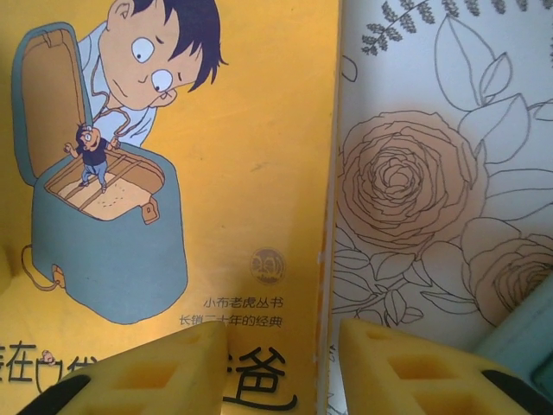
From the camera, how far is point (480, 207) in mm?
87

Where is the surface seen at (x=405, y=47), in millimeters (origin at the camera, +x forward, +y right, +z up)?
(91, 34, 43)

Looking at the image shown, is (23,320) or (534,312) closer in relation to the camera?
(534,312)

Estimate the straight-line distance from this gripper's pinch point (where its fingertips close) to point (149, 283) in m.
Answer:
0.042

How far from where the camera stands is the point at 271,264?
0.087 metres

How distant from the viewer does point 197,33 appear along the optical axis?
9.2 centimetres

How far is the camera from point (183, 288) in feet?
0.313

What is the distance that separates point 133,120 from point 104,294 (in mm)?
55

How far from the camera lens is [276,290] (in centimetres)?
8.7

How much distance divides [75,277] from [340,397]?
0.091m

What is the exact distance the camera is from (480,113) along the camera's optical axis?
3.38 inches

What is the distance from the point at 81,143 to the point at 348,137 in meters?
0.084

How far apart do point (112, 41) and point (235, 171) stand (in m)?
0.057

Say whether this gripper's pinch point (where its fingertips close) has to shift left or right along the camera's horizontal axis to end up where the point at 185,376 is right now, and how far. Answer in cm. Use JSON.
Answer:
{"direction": "left", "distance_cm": 1.9}

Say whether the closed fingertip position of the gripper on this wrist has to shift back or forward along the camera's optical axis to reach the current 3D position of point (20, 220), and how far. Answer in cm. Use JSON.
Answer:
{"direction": "forward", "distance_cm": 2.4}

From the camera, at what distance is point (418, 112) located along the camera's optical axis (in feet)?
0.296

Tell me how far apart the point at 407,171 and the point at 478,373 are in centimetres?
5.0

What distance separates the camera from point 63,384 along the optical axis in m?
0.061

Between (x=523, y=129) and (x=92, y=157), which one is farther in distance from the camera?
(x=92, y=157)

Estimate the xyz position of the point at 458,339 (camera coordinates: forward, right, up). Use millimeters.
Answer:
(89, 48, -35)

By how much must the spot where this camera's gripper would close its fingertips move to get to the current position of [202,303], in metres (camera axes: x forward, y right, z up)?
(0.001, -0.022, 0.009)

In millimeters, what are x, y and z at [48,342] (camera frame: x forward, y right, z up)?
(113, -78, -46)

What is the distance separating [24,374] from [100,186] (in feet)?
0.246

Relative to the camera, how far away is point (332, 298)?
0.320 ft

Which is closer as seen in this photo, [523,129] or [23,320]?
[523,129]
